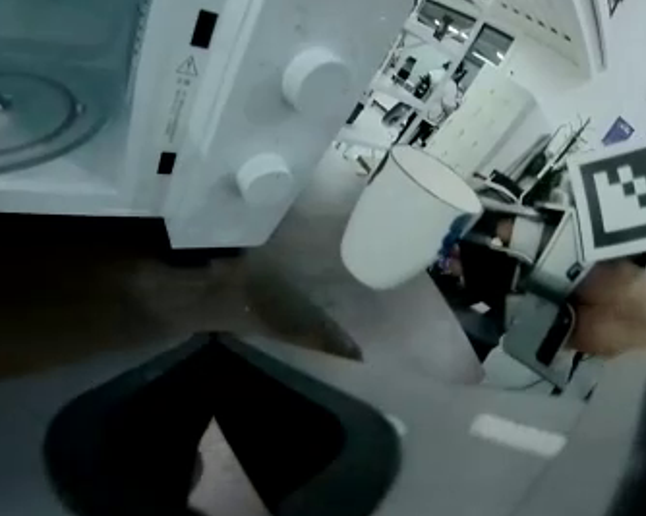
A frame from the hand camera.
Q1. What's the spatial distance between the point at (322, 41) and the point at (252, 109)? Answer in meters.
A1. about 0.054 meters

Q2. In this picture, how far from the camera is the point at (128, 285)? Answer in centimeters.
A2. about 19.3 centimeters

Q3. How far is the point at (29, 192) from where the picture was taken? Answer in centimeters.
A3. about 13.0 centimeters

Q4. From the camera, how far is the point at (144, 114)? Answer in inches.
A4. about 5.6 inches

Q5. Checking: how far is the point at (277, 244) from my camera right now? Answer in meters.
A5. about 0.323 meters

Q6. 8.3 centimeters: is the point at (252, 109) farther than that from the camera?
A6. yes

